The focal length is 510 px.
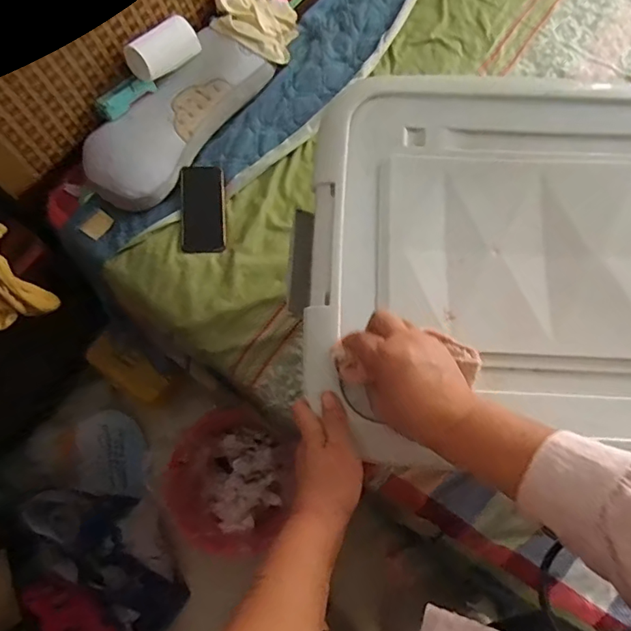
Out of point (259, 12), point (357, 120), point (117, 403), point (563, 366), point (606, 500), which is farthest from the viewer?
point (117, 403)

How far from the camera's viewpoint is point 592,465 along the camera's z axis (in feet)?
1.167

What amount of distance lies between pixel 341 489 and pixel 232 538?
73.2 cm

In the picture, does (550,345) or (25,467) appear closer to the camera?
(550,345)

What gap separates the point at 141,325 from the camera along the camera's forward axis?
3.218ft

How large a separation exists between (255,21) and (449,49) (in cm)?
40.3

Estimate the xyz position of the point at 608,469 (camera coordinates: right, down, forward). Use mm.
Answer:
(201, 105, 351)

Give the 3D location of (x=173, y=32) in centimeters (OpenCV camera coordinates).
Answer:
(-26.1, -52.0, 94.2)

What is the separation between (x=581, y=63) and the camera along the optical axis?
106.8 centimetres

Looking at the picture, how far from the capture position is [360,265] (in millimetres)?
549

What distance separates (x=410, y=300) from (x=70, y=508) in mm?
869

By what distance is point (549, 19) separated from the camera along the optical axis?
1096 millimetres

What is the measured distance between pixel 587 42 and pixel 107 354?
123.6 centimetres

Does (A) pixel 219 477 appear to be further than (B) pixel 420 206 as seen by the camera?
Yes

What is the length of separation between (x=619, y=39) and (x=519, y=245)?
0.854m

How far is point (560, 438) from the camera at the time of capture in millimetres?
376

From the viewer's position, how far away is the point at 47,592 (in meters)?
0.962

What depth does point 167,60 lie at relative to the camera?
0.947 metres

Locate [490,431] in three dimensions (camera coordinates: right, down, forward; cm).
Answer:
(13.4, 8.9, 39.2)

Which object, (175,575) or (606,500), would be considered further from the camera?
(175,575)

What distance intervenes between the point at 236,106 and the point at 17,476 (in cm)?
87.2

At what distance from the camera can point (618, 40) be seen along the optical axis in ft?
3.582

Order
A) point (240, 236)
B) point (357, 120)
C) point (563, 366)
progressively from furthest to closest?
point (240, 236) → point (357, 120) → point (563, 366)
